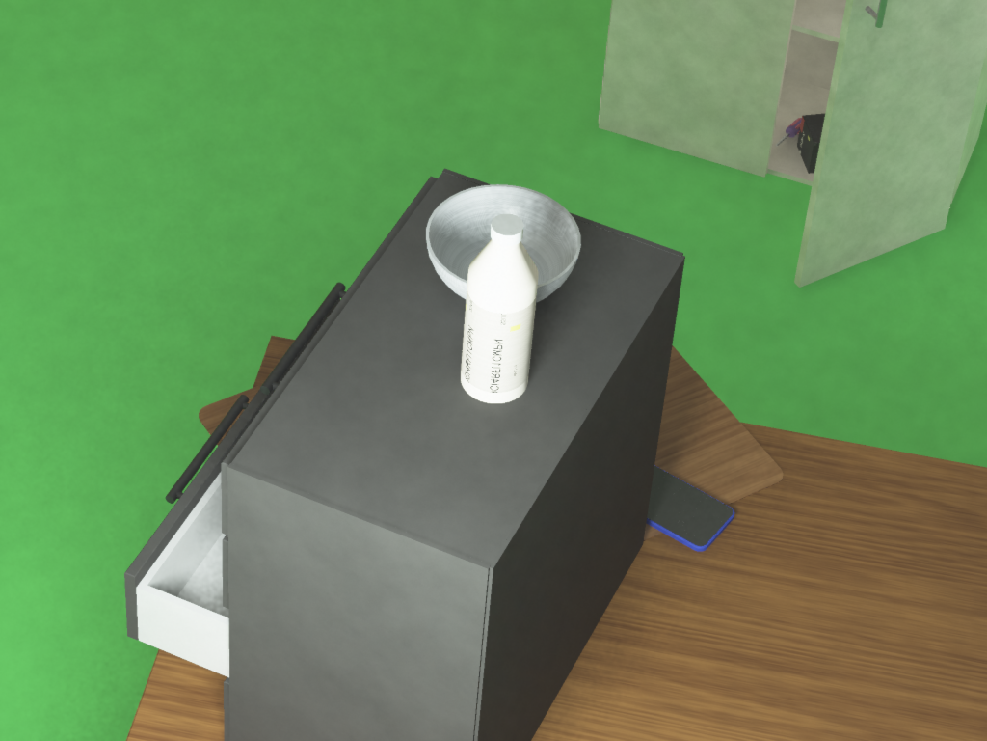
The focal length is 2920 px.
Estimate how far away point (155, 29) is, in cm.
485.8
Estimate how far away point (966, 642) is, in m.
3.21
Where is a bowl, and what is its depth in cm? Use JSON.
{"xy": [470, 233], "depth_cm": 293.8}
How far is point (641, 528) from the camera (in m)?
3.24
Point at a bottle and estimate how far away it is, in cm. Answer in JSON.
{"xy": [499, 315], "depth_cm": 271.7}
